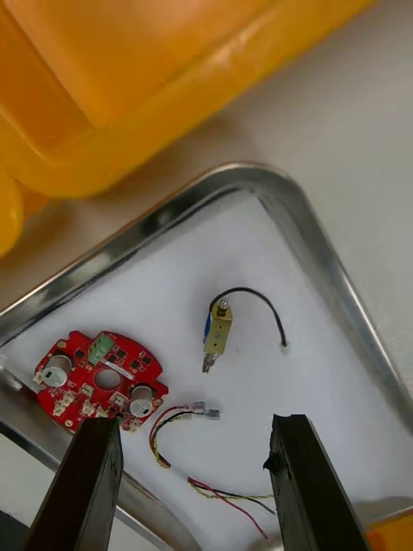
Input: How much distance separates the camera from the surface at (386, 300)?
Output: The depth is 9.4 inches.
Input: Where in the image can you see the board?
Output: (98, 379)
